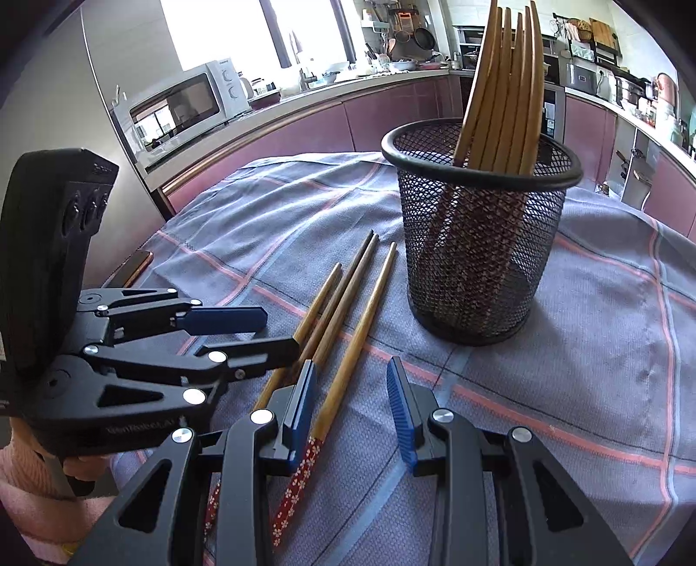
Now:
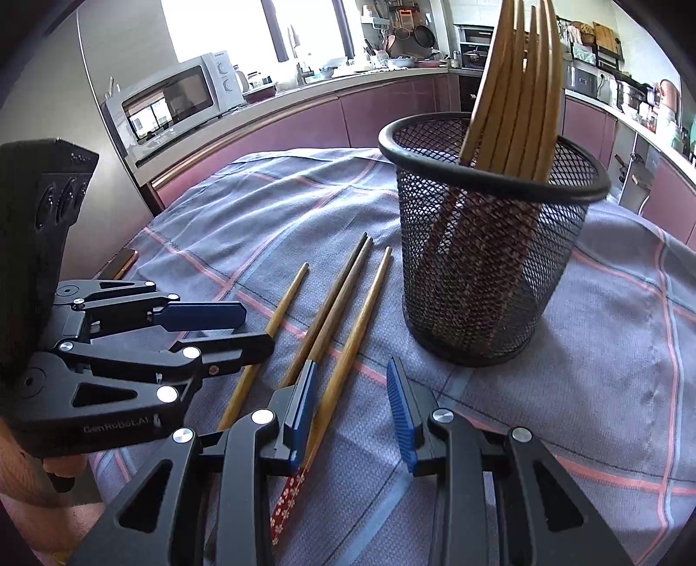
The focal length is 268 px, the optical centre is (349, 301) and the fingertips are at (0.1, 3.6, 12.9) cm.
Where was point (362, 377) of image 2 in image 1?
[371, 357]
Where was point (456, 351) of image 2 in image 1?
[457, 331]
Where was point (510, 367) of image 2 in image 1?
[506, 345]
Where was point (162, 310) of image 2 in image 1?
[185, 315]
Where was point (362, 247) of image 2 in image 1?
[369, 243]
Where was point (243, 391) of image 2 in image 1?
[273, 384]
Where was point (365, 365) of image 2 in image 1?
[374, 346]
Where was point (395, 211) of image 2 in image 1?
[399, 210]
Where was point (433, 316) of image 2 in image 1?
[434, 300]
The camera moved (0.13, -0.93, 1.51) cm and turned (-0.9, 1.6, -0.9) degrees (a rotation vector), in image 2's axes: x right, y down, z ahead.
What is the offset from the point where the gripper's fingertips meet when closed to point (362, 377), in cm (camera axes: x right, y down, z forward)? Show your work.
Match in image 1: (371, 357)
Lens distortion: small
With the camera's turn undone = (371, 357) rotated by (0.9, -1.6, 0.9) degrees = (363, 353)
Parallax in y = 353 - 377 = -24 px
Pixels from centre = 353 - 301 = 52 px
Depth = (focal length · move down - pixels from centre · move ahead) / parallax = (268 · (-0.93) - 52 · 1.51) / (-24) = (-249.24 - 78.52) / (-24) = -327.76 / (-24) = 13.7 cm
Right of the camera = (x - centre x) · depth / focal length = (362 - 349) · 13.7 / 268 = 0.7 cm
Down from the camera = (y - centre y) · depth / focal length = (377 - 301) · 13.7 / 268 = 3.9 cm
From the fingertips = (right, down, depth) - fingertips = (0.7, 3.9, 13.7) - (0.1, 3.6, 12.9) = (0.6, 0.3, 0.8) cm
Between the fingers? maybe
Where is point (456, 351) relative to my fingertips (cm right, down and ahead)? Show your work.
Match in image 1: (457, 331)
Lens distortion: small
With the camera's turn undone = (457, 331) rotated by (0.9, -1.6, 0.9) degrees = (448, 328)
Parallax in y = 328 - 351 = -23 px
Pixels from centre = 328 - 301 = 27 px
Depth = (focal length · move down - pixels from centre · move ahead) / parallax = (268 · (-0.93) - 27 · 1.51) / (-23) = (-249.24 - 40.77) / (-23) = -290.01 / (-23) = 12.6 cm
Right of the camera ≈ 5.4 cm
Down from the camera ≈ 2.5 cm
From the fingertips = (right, down, depth) - fingertips = (5.4, 2.5, 12.6) - (0.1, 3.6, 12.9) = (5.3, -1.1, -0.3) cm
Between the fingers? no
